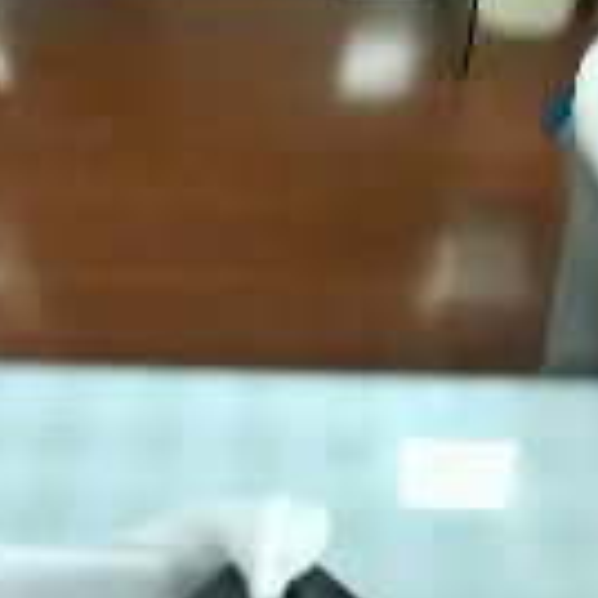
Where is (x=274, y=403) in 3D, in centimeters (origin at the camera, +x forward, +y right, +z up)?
(86.6, -2.1, -8.9)

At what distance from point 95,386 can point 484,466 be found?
334 mm

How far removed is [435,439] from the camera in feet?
2.782

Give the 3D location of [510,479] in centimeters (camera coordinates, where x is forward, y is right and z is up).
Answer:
(82.1, 17.1, -14.6)

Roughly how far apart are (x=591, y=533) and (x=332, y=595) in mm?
665

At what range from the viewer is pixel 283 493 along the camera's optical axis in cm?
79.9

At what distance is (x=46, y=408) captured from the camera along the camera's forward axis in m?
0.852

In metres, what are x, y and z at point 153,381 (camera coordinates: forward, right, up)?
(0.879, -0.126, -0.071)

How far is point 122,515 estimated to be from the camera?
0.777 m

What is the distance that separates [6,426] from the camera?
83.6 centimetres

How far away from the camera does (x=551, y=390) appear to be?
2.928 feet

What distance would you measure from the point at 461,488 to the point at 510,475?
0.044 m

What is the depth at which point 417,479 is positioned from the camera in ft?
2.676

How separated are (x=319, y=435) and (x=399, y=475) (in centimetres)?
7.5

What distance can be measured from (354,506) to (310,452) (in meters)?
0.063

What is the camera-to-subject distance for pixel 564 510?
2.624 ft

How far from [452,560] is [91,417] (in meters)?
0.318

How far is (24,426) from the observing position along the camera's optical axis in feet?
2.746
